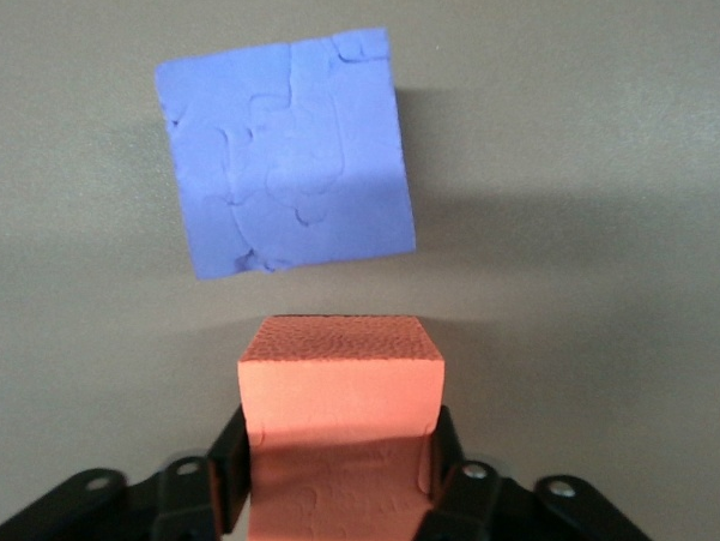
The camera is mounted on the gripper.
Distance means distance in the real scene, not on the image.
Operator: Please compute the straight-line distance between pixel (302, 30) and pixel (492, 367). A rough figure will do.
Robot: I get 6 inches.
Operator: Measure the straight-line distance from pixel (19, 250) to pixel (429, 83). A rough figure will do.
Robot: Straight line: 7 inches.
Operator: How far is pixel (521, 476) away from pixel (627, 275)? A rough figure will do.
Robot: roughly 4 inches
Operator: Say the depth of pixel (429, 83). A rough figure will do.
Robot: About 7 inches.
